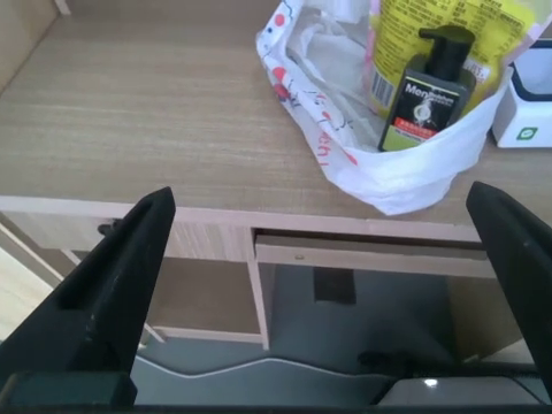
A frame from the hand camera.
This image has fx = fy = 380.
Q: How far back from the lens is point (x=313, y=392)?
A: 0.94 metres
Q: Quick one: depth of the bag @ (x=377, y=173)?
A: 0.32 metres
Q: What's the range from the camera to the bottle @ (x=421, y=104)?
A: 0.35 metres
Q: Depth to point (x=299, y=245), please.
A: 0.46 metres
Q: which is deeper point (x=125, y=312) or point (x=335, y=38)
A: Point (x=335, y=38)
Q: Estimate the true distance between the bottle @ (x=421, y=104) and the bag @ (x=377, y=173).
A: 0.09 metres
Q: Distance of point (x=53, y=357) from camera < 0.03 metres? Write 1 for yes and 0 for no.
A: 0
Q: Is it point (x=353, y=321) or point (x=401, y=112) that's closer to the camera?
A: Point (x=401, y=112)
